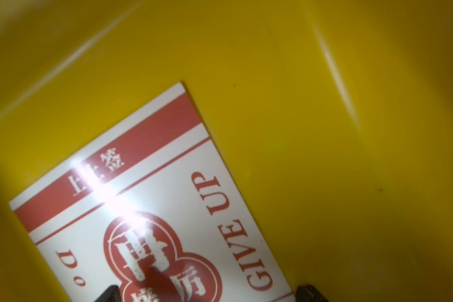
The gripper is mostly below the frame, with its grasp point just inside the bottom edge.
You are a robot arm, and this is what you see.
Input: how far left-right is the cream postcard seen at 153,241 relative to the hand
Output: left 1.1 inches
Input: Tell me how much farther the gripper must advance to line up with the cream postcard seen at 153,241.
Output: 0.5 inches
